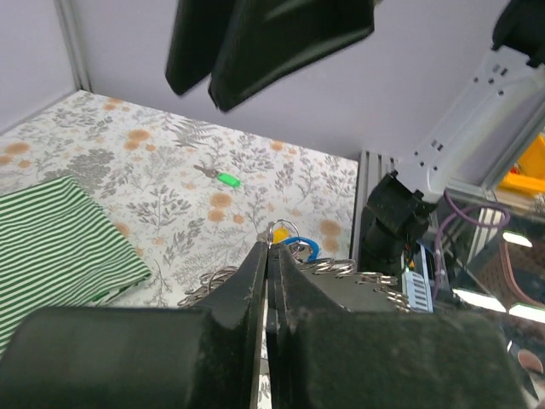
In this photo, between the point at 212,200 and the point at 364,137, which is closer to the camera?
the point at 212,200

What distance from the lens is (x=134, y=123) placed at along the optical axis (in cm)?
74.5

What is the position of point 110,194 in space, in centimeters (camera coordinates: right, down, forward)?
(-28.6, -2.5, 57.3)

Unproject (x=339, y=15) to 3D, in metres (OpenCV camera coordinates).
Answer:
(0.029, -0.086, 0.146)

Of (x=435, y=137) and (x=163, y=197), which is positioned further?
(x=163, y=197)

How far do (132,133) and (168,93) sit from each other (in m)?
0.168

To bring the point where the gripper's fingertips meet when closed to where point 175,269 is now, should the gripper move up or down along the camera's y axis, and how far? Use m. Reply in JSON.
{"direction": "down", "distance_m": 0.070}

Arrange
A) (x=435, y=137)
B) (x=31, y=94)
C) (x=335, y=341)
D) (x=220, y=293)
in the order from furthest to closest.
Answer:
(x=31, y=94), (x=435, y=137), (x=220, y=293), (x=335, y=341)

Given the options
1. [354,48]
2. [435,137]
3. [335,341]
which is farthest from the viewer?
[354,48]

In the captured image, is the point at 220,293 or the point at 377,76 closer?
the point at 220,293

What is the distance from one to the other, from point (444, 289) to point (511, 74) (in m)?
0.329

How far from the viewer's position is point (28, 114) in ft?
2.343

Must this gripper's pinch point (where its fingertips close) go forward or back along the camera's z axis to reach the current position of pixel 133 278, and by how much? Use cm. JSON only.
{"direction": "forward", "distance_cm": 28.2}

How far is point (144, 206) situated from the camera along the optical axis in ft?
1.853

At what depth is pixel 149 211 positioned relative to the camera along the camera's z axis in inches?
22.00

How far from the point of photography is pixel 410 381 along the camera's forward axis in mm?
29

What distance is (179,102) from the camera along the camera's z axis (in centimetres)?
82.7

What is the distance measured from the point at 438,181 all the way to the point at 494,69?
0.469ft

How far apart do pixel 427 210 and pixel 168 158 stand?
0.488m

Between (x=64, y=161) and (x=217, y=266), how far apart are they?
0.374 metres

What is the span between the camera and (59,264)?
0.452 metres

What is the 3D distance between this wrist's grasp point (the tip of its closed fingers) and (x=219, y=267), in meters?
0.365

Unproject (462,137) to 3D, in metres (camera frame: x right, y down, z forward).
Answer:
(0.236, -0.089, 0.412)

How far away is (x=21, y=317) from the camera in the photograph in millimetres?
391

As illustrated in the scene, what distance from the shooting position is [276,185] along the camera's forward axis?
2.164 ft

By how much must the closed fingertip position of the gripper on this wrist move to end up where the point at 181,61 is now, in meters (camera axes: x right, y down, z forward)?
(-0.040, -0.087, 0.005)

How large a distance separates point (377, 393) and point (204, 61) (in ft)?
0.542
